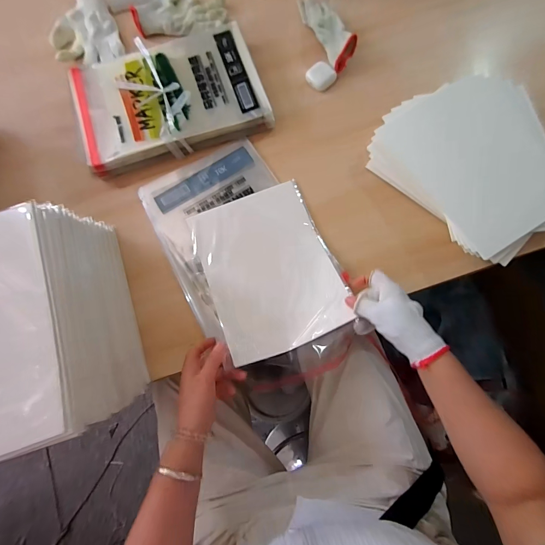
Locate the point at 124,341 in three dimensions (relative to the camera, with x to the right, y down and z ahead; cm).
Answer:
(-21.7, 10.1, 46.4)

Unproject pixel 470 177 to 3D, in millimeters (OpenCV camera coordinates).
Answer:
(289, -138, 462)

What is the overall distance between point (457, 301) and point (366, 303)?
64.6 cm

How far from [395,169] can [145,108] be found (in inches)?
17.60

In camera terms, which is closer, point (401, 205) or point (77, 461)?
point (401, 205)

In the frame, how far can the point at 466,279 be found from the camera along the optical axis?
0.915 m

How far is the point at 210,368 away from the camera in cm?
41.3

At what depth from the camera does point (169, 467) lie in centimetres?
37.0

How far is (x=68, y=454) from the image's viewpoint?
120.0 centimetres

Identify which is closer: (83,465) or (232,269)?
(232,269)

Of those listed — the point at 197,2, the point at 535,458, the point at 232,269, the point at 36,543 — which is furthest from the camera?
the point at 36,543

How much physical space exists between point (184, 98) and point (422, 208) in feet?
1.488

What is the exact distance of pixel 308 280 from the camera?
496 millimetres

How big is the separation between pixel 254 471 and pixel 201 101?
639mm

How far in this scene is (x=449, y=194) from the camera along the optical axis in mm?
482

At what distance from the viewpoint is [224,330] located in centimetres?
47.3

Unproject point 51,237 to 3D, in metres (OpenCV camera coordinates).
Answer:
(-0.271, -0.042, 0.387)

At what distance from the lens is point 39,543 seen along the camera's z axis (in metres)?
1.144

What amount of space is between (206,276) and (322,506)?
353mm

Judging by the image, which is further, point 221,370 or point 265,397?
point 265,397

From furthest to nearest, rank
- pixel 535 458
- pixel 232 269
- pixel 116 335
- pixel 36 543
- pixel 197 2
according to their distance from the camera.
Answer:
pixel 36 543 > pixel 197 2 > pixel 232 269 > pixel 116 335 > pixel 535 458

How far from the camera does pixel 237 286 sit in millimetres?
505

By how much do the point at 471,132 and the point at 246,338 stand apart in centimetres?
44.8
